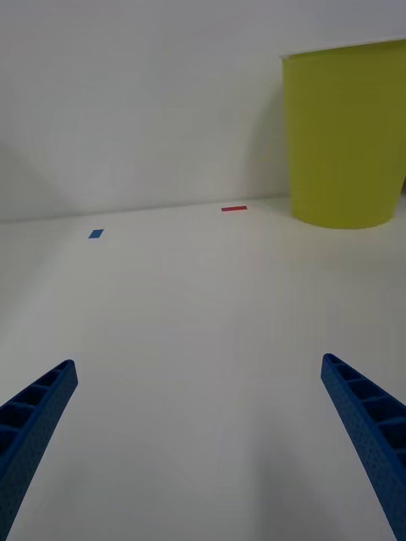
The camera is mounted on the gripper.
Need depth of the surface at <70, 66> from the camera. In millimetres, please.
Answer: 523 millimetres
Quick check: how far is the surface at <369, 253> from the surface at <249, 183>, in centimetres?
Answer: 28.1 centimetres
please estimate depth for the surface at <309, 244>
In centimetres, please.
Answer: 45.9 centimetres
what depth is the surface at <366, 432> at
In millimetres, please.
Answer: 100 millimetres
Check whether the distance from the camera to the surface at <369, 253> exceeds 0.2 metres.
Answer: yes
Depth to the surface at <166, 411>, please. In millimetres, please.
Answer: 242 millimetres
